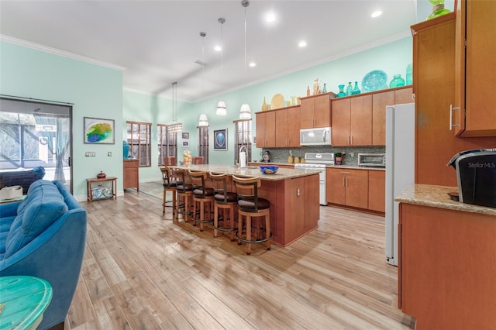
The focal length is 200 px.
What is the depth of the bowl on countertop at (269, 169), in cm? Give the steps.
Edge pixels: (259, 168), (278, 168)
Physical size ≈ 27.3 cm
Size in pixels = 278 - 259 = 19 px
Depth = focal length · physical size / size in pixels = 200 · 27.3 / 19 = 287.4 cm
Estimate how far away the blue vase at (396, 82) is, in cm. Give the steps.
Edge pixels: (389, 83), (405, 83)
Physical size ≈ 29.7 cm
Size in pixels = 405 - 389 = 16 px
Depth = focal length · physical size / size in pixels = 200 · 29.7 / 16 = 371.2 cm
